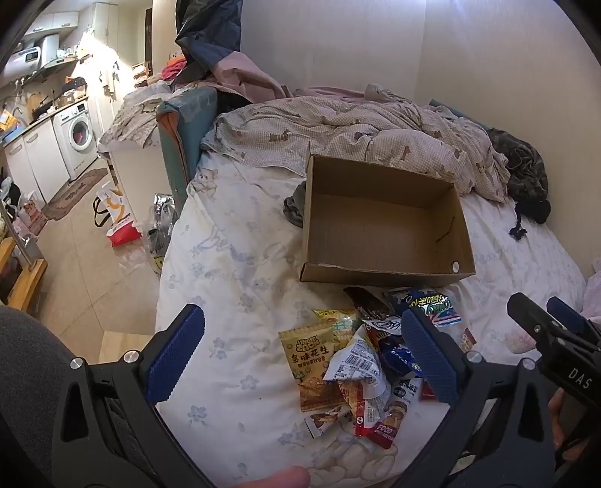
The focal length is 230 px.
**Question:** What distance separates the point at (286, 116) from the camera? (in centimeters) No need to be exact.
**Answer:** 73

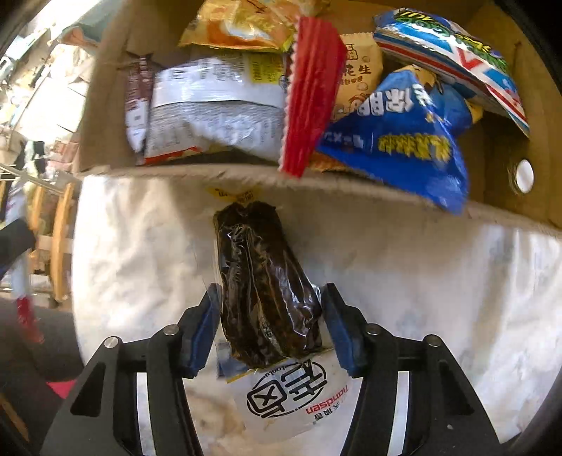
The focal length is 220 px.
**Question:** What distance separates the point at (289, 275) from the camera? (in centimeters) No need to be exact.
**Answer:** 10

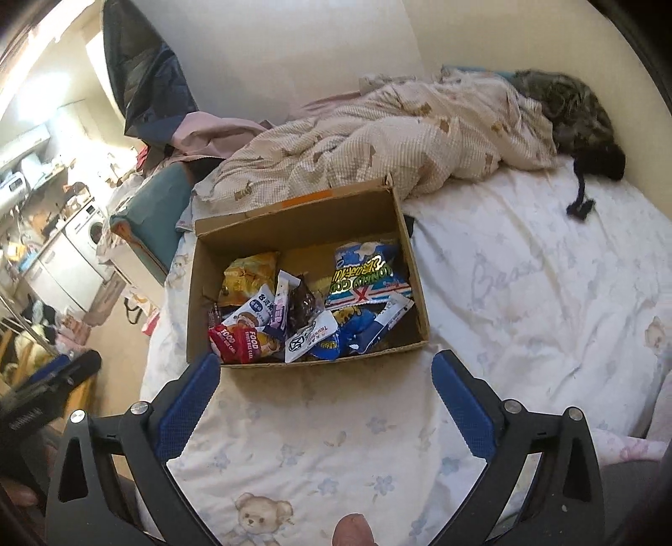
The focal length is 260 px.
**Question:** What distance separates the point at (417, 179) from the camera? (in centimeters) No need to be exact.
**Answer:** 47

